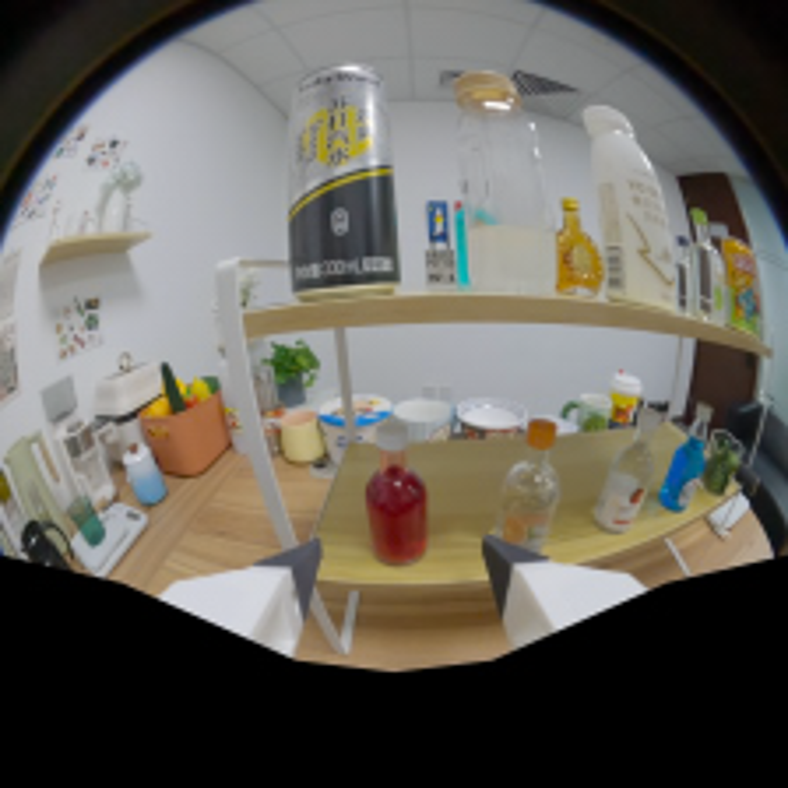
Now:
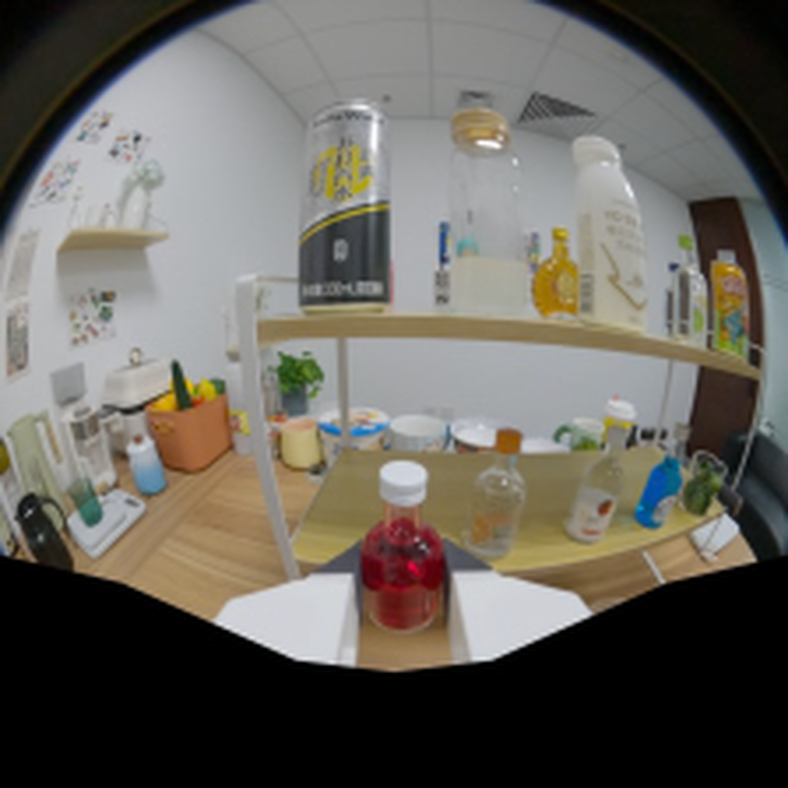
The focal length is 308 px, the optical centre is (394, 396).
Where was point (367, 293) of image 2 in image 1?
[375, 271]
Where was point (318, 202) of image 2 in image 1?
[309, 168]
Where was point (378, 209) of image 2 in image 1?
[380, 174]
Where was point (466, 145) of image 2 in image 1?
[473, 108]
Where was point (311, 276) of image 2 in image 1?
[305, 255]
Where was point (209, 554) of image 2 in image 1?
[216, 564]
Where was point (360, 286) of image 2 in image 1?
[366, 263]
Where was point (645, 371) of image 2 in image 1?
[643, 342]
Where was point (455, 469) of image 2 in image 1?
[471, 459]
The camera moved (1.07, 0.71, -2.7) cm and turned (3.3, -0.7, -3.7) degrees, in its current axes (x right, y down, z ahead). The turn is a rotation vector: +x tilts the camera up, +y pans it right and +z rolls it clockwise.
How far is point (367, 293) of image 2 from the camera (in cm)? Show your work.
Same point in image 1: (375, 271)
Lens distortion: small
Corrected for the turn = (375, 271) rotated by (-3.3, 0.7, 3.7) degrees = (386, 290)
Disparity in x = 386 - 367 = 19 px
Pixels from centre = 386 - 394 = -8 px
Depth = (focal length * move right - pixels from centre * move ahead) / disparity = (308 * 1.07 - (-8) * (-2.7)) / 19 = (329.56 - 21.6) / 19 = 307.96 / 19 = 16.2 cm
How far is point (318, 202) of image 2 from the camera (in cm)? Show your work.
Same point in image 1: (309, 168)
Lens distortion: too large to triangulate
Estimated depth: about 13.9 cm
